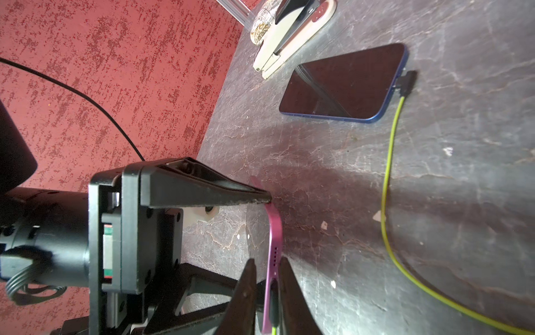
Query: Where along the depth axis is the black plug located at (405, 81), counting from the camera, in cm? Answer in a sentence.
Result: The distance between the lens and the black plug located at (405, 81) is 15.4 cm.
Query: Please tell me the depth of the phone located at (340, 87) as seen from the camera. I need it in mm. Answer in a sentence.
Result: From the lens, the phone located at (340, 87) is about 202 mm away.
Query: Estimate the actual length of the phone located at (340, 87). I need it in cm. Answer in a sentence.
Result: Tip to tip, the phone located at (340, 87) measures about 14.6 cm.
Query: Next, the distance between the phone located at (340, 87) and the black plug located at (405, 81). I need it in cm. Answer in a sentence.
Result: Measured in 3D, the distance from the phone located at (340, 87) to the black plug located at (405, 81) is 6.1 cm.
